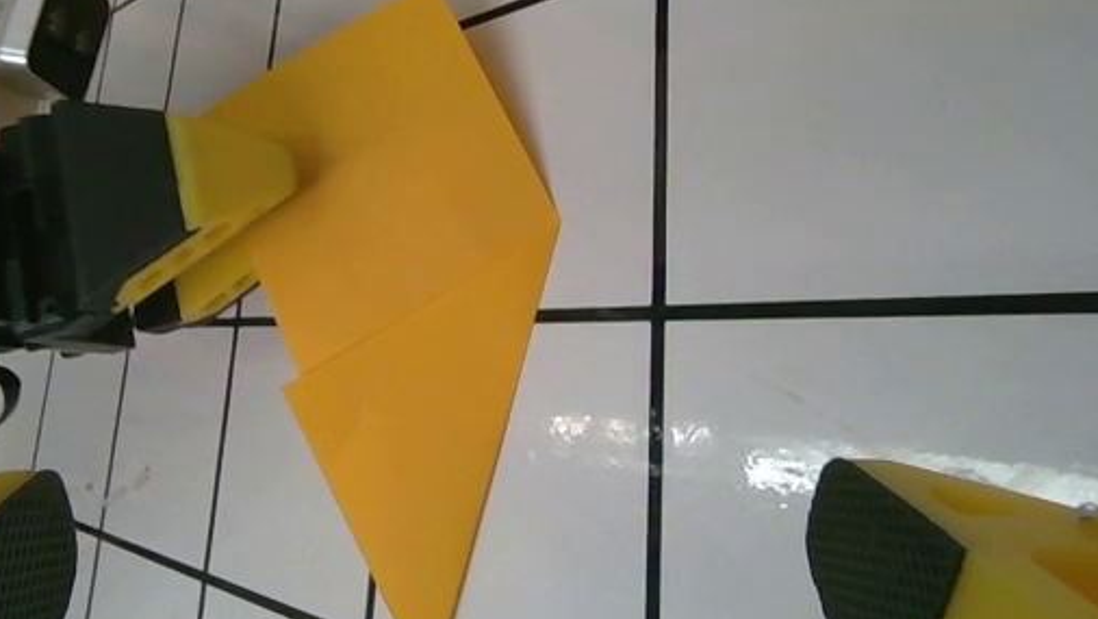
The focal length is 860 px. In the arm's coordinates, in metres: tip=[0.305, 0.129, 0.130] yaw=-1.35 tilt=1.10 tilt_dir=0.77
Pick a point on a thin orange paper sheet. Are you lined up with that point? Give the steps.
Thin orange paper sheet: at (402, 263)
Going straight down, the gripper lands at: (876, 526)
Gap right in the image ≈ -0.118 m
Gap up in the image ≈ 0.082 m
Image right, in the arm's axes = (cos(yaw), sin(yaw)) = (cos(-1.35), sin(-1.35)) = (0.219, -0.976)
Image up, in the arm's axes = (-sin(yaw), cos(yaw)) = (0.976, 0.219)
Move = gap right × image right + gap up × image up = -0.118 × (0.219, -0.976) + 0.082 × (0.976, 0.219) = (0.054, 0.133) m
Goal = tip + move = (0.305, 0.129) + (0.054, 0.133) = (0.359, 0.262) m
Length of the move = √(0.054² + 0.133²) = 0.144 m
Lined up (within 0.02 m)? 0.144 ≥ 0.02, so no
